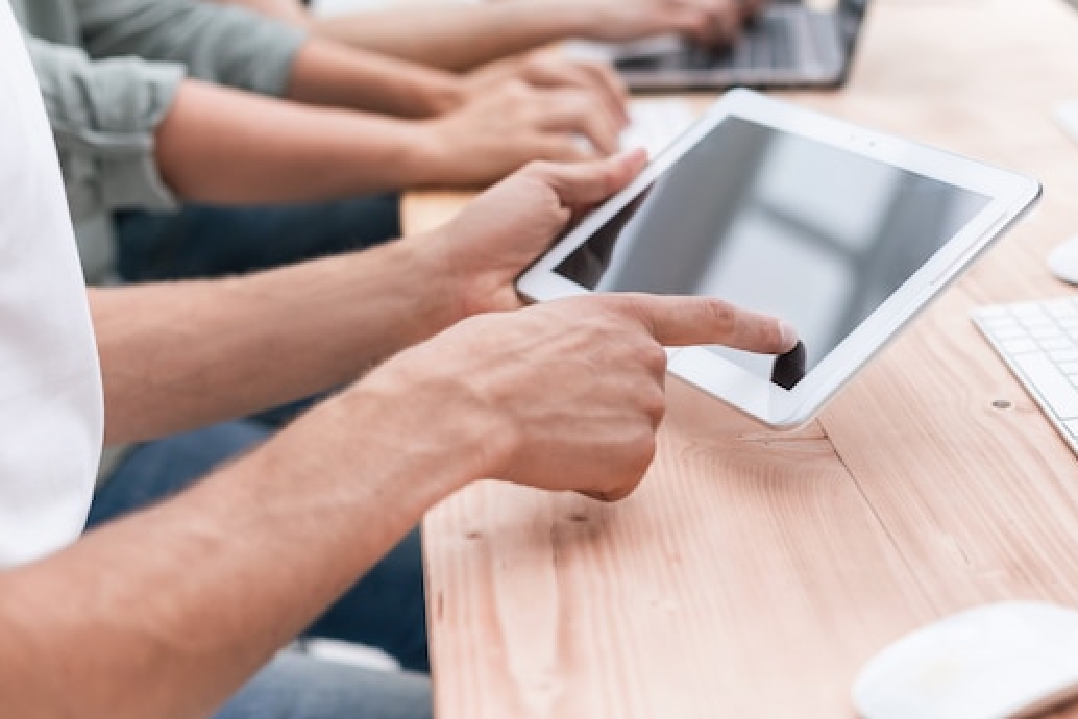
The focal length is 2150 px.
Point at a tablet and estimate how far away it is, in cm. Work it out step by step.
Location: (789, 240)
Opposite edges: (518, 282), (1035, 199)
Apparent size = sqrt((1035 - 518)**2 + (282 - 199)**2) = 524 px
Physical size ~ 28.1 cm
Distance = focal length * physical size / apparent size = 2150 * 28.1 / 524 = 115.3 cm
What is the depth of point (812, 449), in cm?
109.8
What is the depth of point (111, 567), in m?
0.951
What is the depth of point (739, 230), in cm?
116.8
